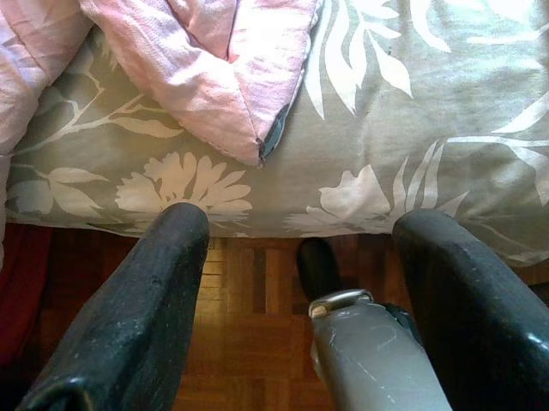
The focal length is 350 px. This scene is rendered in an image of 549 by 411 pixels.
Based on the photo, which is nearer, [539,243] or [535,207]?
[535,207]

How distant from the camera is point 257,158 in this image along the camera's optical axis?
0.221 meters

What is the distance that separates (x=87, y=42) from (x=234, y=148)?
0.121 m

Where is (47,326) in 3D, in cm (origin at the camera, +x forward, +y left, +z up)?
(70.9, 46.6, -25.4)

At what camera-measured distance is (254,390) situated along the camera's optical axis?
690 mm

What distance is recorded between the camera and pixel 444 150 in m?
0.234

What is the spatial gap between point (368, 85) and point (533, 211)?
0.160m

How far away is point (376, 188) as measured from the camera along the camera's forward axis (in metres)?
0.251

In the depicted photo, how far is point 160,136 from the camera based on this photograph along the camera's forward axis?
0.782 feet

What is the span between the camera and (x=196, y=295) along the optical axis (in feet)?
0.292

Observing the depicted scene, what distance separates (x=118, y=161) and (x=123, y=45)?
0.297ft

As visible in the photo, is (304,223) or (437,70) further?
(304,223)

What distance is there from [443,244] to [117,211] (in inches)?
10.14

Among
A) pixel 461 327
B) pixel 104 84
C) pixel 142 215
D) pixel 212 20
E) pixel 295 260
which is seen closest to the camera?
pixel 461 327

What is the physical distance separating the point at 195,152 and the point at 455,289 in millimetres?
203

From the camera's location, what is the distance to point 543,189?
24.1 cm

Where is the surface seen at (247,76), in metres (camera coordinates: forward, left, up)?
(0.203, 0.016, 0.075)

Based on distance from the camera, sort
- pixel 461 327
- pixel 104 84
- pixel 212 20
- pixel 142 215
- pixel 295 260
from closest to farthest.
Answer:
1. pixel 461 327
2. pixel 212 20
3. pixel 104 84
4. pixel 142 215
5. pixel 295 260

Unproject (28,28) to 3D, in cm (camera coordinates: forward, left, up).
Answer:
(20.3, 14.4, 10.3)

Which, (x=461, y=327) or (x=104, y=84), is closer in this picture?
(x=461, y=327)

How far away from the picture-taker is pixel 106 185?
25.9 cm

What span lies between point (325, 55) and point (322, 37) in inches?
0.48

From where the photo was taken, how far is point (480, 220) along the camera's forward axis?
268mm
